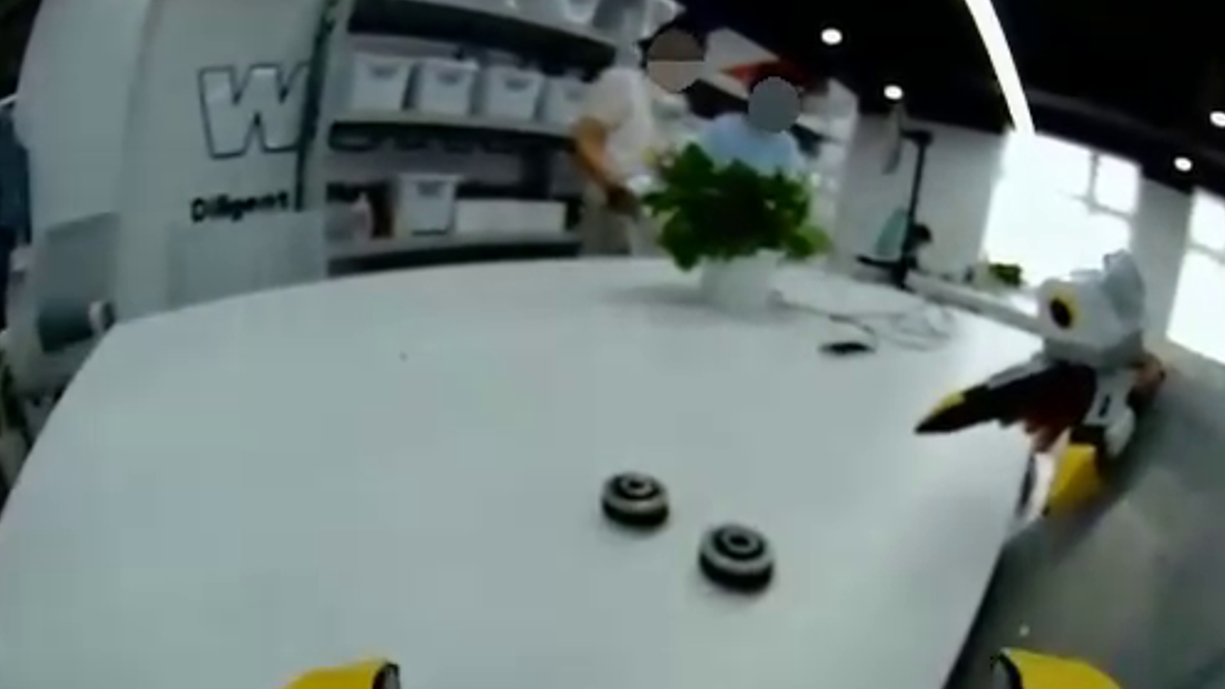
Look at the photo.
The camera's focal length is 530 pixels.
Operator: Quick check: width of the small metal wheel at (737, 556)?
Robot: Around 4.0cm, I'd say.
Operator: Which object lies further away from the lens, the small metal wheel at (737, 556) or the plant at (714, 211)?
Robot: The plant is the farther one.
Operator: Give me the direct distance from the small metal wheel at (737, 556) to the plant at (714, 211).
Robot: 75.7cm or so.
